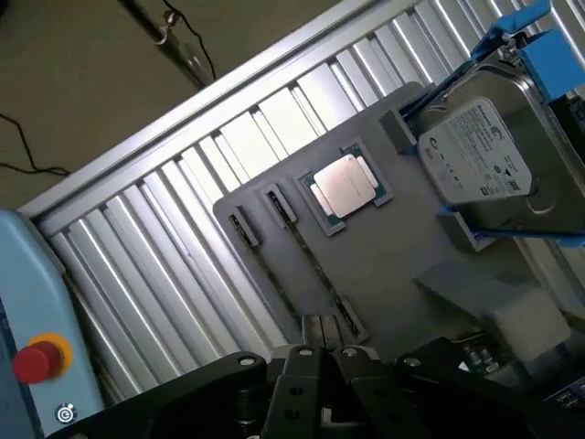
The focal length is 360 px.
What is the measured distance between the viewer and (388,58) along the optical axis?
311 millimetres

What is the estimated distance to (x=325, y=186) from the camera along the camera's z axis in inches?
11.48

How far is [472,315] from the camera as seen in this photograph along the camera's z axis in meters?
0.203

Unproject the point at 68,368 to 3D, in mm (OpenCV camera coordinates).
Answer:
(-179, 116, 284)

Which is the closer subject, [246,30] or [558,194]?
[558,194]

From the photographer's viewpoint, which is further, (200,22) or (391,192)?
(200,22)

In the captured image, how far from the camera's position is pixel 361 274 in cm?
30.7

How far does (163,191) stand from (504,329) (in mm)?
273

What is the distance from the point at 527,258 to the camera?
0.312 metres

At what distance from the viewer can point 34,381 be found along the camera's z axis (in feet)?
0.870

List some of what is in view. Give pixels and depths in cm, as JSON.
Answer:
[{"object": "ram", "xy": [316, 264], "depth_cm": 30.8}]

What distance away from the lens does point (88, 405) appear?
0.287m

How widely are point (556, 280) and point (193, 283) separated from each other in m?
0.320

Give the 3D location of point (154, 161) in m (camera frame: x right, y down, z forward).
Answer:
(-0.121, -0.055, 0.316)

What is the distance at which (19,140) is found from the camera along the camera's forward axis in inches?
46.98

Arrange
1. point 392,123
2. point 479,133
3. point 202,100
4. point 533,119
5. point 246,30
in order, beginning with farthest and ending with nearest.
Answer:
point 246,30
point 202,100
point 392,123
point 479,133
point 533,119

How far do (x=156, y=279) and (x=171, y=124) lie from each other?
0.137 m

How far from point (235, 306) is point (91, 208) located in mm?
155
